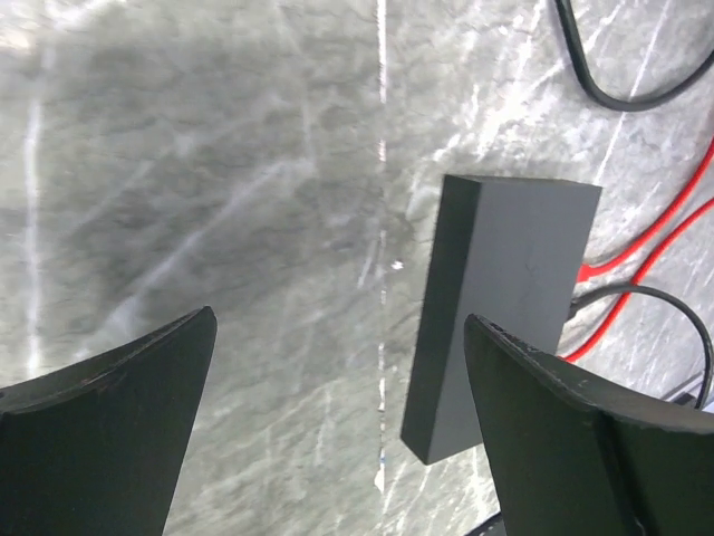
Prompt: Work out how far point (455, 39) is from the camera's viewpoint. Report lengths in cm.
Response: The camera is 19.1 cm from point (455, 39).

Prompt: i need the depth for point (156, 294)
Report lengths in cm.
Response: It's roughly 15.9 cm from the lens.

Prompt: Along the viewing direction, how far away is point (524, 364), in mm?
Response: Approximately 98 mm.

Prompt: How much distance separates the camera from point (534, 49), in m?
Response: Estimated at 0.217 m.

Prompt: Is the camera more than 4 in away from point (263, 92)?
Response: Yes.

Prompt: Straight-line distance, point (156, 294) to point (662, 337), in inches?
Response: That's roughly 18.6 in.

